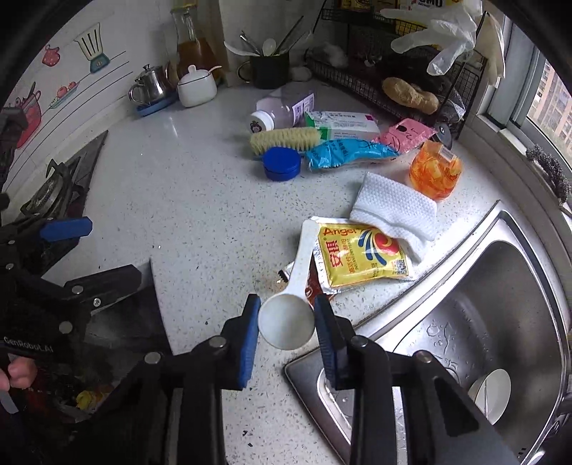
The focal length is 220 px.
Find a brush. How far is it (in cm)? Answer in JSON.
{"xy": [286, 139], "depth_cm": 24.8}
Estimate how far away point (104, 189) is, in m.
0.261
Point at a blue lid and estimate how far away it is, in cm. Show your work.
Pixel: (282, 162)
Edges: (262, 164), (300, 164)
Apparent span = 300 - 262 = 38 px
Actual span ~ 4.2 cm
Distance = focal length * actual span / apparent span = 220 * 4.2 / 38 = 24.3 cm
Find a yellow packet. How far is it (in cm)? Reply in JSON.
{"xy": [360, 257], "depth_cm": 17.8}
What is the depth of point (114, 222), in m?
0.225
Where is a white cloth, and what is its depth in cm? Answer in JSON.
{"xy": [393, 207], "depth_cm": 21.2}
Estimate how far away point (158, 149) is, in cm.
30.0
